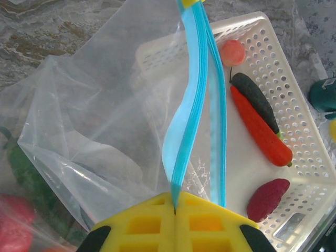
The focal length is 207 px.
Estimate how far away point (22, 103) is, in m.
0.248
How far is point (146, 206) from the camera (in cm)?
7.6
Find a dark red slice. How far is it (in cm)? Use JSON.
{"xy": [268, 198], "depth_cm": 35.2}
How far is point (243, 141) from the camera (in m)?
0.384
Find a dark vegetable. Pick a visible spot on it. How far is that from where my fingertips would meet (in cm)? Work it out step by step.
Where the fingertips would meet: pixel (173, 203), depth ≈ 9.3 cm
Dark vegetable: pixel (255, 100), depth ≈ 37.4 cm
Ahead = object depth - fingertip depth = 37.4 - 9.3 = 28.1 cm
Right of the fingertips ≈ 15.4 cm
Down from the fingertips ≈ -8.2 cm
Distance = √(ahead² + right² + down²) = √(28.1² + 15.4² + (-8.2)²) = 33.1 cm
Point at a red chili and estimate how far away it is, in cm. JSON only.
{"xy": [260, 132], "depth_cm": 37.8}
